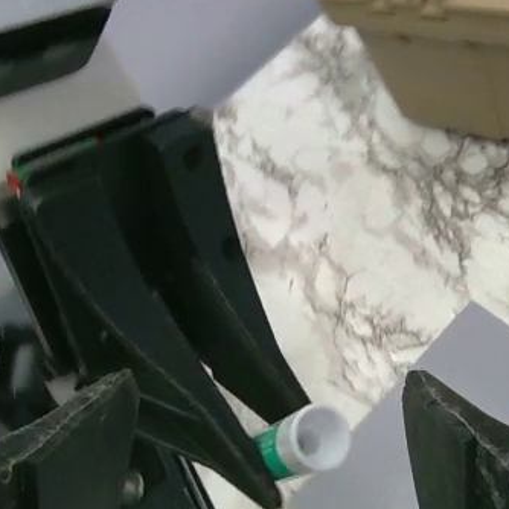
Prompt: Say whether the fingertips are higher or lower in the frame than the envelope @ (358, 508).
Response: higher

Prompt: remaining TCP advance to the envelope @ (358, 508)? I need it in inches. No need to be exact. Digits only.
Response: 4

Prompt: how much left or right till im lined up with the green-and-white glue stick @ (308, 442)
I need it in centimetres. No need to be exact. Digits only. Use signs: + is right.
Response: 1

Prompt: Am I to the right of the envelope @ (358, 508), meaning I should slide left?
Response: no

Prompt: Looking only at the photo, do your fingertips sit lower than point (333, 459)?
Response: no

